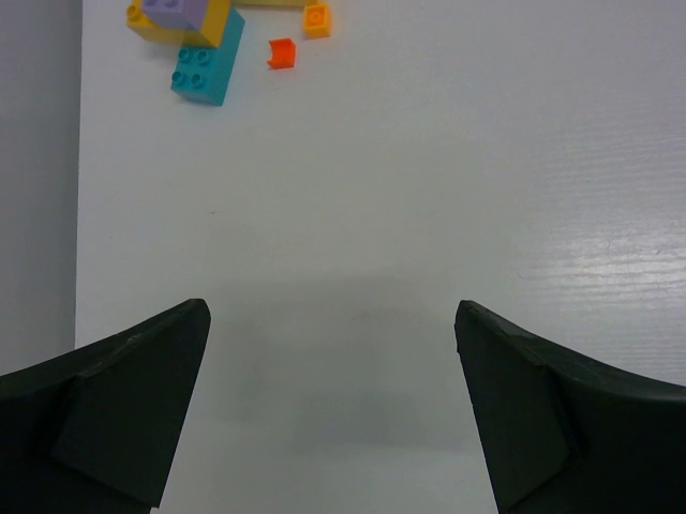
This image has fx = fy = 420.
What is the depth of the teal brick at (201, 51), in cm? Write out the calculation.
Physical size ≈ 3.4 cm
Endpoints: (182, 46), (234, 60)
Size in the image = √((234 - 182)² + (60 - 46)²) = 54 px
Distance from the camera = focal length × physical size / size in the image = 420 × 3.4 / 54 = 26.4 cm
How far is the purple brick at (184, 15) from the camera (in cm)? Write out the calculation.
Physical size ≈ 3.4 cm
Endpoints: (148, 15), (204, 15)
Size in the image = 204 - 148 = 56 px
Distance from the camera = focal length × physical size / size in the image = 420 × 3.4 / 56 = 25.5 cm
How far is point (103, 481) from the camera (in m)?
0.087
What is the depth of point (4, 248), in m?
0.344
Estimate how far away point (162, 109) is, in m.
0.312
